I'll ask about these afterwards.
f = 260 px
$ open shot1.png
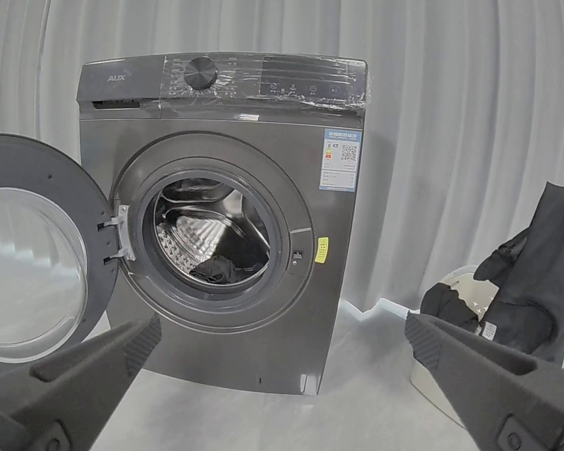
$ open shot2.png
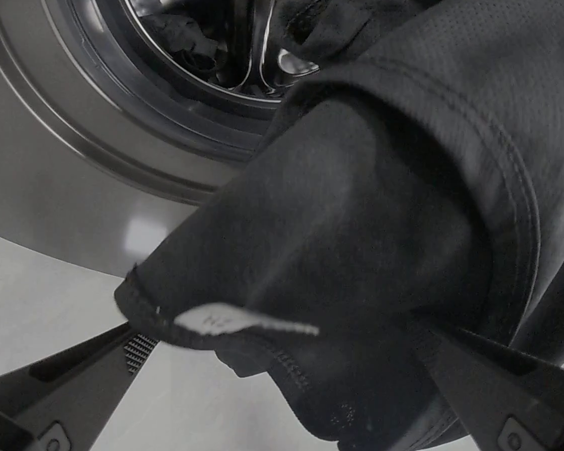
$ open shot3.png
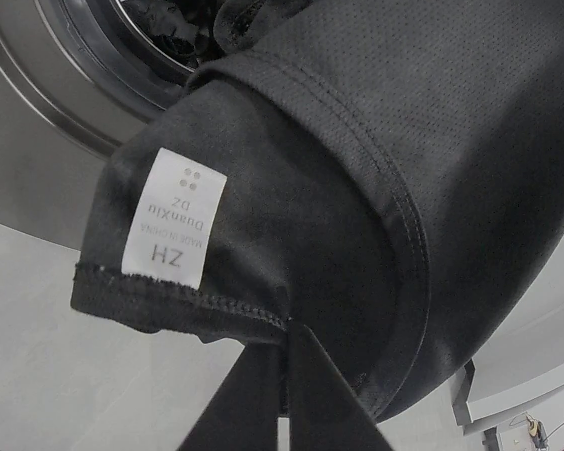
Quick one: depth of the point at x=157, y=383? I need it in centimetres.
about 35.8cm
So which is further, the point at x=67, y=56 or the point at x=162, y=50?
the point at x=162, y=50
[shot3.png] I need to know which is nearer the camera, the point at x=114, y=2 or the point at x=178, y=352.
the point at x=114, y=2
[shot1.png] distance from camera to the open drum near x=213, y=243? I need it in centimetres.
about 85.3cm
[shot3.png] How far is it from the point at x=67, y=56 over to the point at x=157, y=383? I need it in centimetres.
about 43.7cm
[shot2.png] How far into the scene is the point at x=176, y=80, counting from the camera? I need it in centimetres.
about 20.5cm
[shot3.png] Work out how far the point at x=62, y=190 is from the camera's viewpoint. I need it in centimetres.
about 23.1cm
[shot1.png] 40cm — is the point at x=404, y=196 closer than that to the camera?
nope
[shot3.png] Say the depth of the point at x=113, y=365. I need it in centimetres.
about 32.2cm
